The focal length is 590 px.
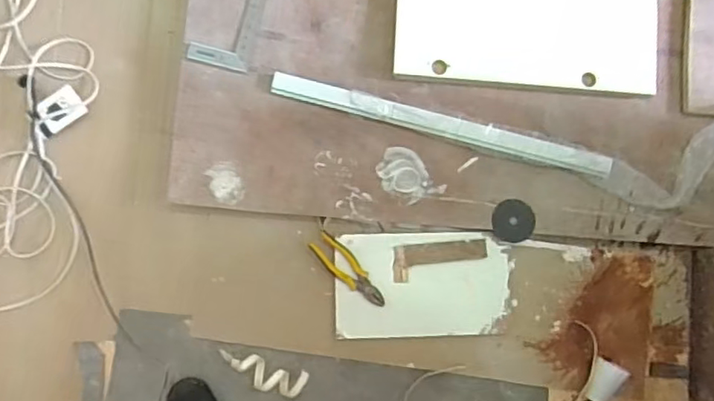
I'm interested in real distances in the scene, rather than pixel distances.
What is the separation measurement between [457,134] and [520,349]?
0.513m

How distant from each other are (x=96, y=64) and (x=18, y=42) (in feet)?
0.623

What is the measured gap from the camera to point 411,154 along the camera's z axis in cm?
134.4

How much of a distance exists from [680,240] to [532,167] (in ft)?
1.334

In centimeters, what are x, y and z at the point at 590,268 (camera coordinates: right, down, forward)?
(55.0, 16.2, 139.7)

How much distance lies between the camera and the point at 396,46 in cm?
134.3

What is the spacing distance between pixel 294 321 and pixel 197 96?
1.775 feet

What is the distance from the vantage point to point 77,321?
1294 millimetres

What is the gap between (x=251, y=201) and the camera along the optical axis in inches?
51.50

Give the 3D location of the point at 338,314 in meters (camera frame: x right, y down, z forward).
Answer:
(-0.043, 0.258, 1.322)

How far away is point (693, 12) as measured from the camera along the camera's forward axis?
4.672 feet

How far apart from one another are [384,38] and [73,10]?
71.2 cm

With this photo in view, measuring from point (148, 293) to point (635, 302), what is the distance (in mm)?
1123

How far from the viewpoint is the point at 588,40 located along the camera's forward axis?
1.367 meters

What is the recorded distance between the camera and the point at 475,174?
136.2cm

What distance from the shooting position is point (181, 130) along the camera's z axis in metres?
1.285

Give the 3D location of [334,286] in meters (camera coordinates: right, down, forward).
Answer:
(-0.051, 0.195, 1.324)

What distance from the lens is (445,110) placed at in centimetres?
135.7
